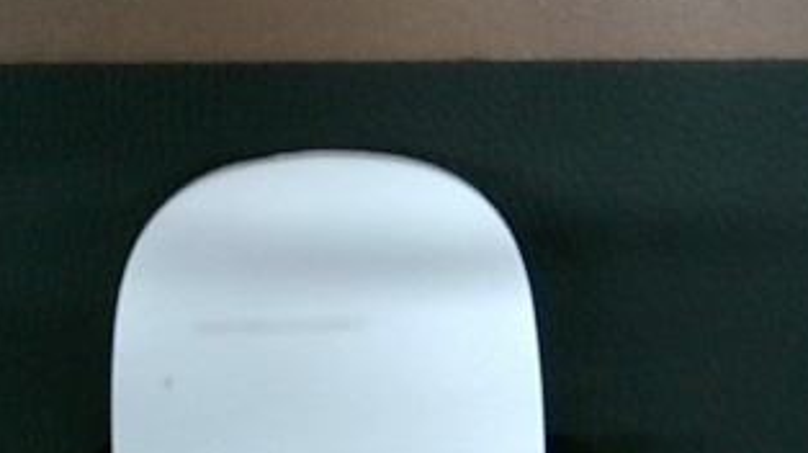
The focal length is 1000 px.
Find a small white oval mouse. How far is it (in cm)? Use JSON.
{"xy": [330, 415], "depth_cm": 13.4}
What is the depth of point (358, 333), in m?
0.133
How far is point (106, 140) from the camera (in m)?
0.144
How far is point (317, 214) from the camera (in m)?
0.135
